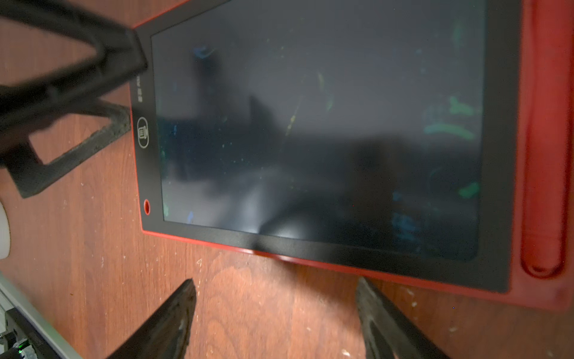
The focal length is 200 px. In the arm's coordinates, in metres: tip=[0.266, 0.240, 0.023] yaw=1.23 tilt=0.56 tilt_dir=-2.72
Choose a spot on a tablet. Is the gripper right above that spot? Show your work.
Tablet: pixel (335, 137)
Where the gripper would land: (291, 277)
Gap right in the image ≈ 0.022 m
Gap up in the image ≈ 0.068 m
Image right, in the arm's axes = (cos(yaw), sin(yaw)) = (cos(1.23), sin(1.23)) = (0.334, 0.942)
Image up, in the arm's axes = (-sin(yaw), cos(yaw)) = (-0.942, 0.334)
Move = gap right · image right + gap up · image up = 0.022 · (0.334, 0.942) + 0.068 · (-0.942, 0.334) = (-0.057, 0.043) m
Goal = tip + move = (0.266, 0.240) + (-0.057, 0.043) = (0.209, 0.283) m
Distance to move = √((-0.057)² + 0.043²) = 0.071 m
Lined up (within 0.02 m)? 0.071 ≥ 0.02, so no
